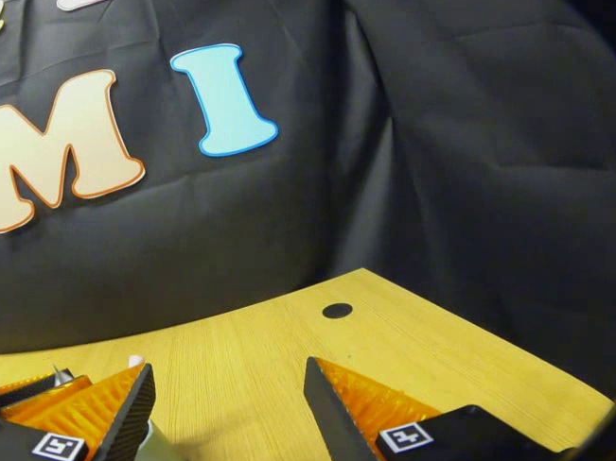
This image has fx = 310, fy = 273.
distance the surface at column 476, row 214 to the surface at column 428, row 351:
43.4 cm
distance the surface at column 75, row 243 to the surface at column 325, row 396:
58.8 cm
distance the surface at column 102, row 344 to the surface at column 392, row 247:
73.5 cm
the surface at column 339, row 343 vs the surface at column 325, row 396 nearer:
The surface at column 325, row 396
